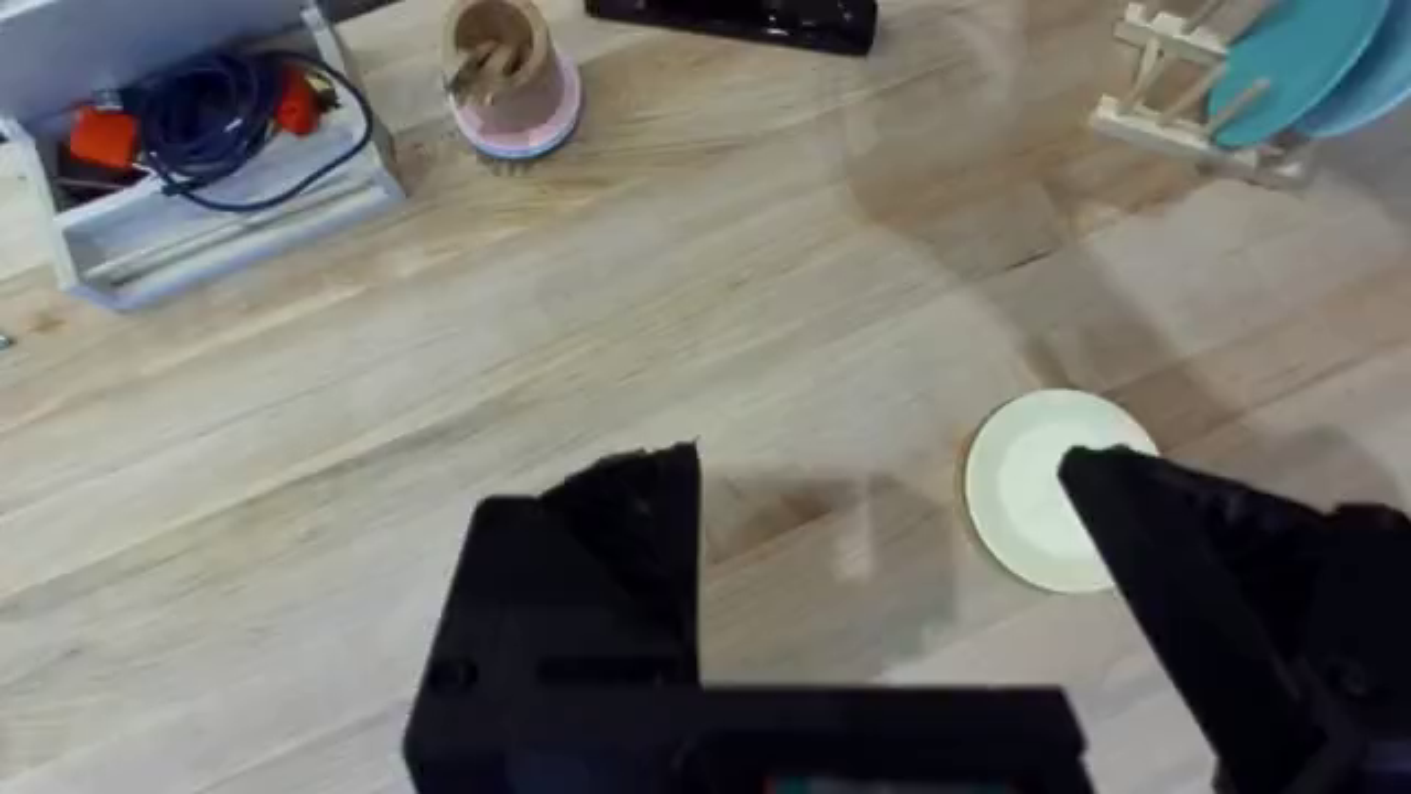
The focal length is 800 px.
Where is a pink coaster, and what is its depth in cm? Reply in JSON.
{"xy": [528, 135], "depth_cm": 48.2}
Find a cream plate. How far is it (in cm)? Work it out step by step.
Location: (1032, 490)
Opposite edges: (1022, 578), (1082, 391)
Apparent size = √((1082 − 1022)² + (578 − 391)²) = 196 px
True size ≈ 11.3 cm
Depth = focal length × true size ÷ apparent size = 800 × 11.3 ÷ 196 = 46.1 cm
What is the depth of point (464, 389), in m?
0.471
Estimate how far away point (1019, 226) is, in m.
0.493
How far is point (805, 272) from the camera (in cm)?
48.6
